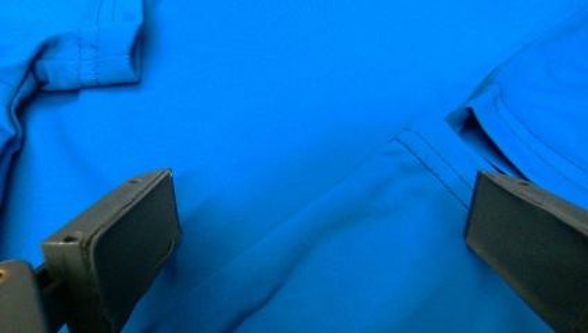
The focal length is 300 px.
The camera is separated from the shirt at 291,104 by 4.5 in.
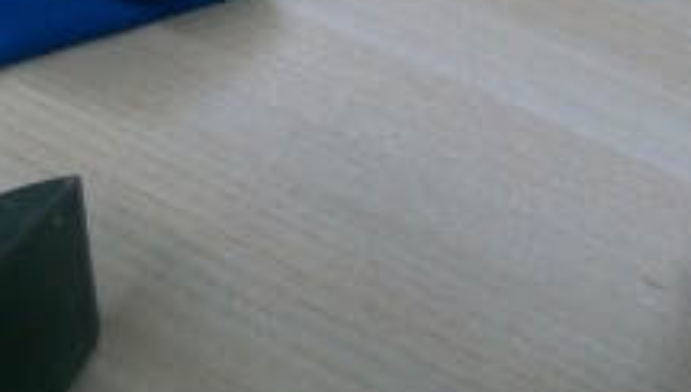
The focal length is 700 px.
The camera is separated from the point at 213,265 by 4.1 in.
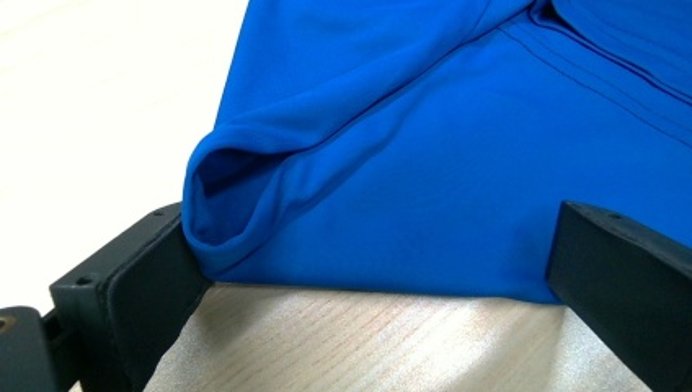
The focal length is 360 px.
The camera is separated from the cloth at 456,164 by 3.9 in.
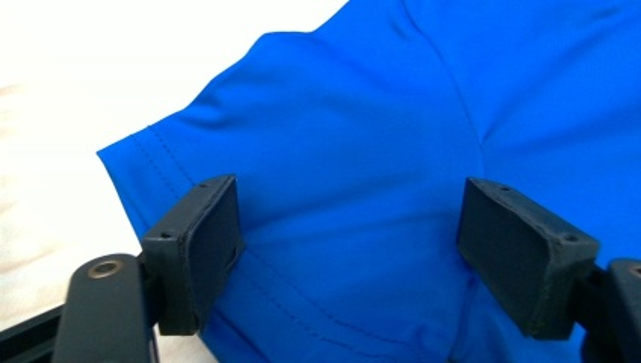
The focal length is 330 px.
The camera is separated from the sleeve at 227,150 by 4.1 in.
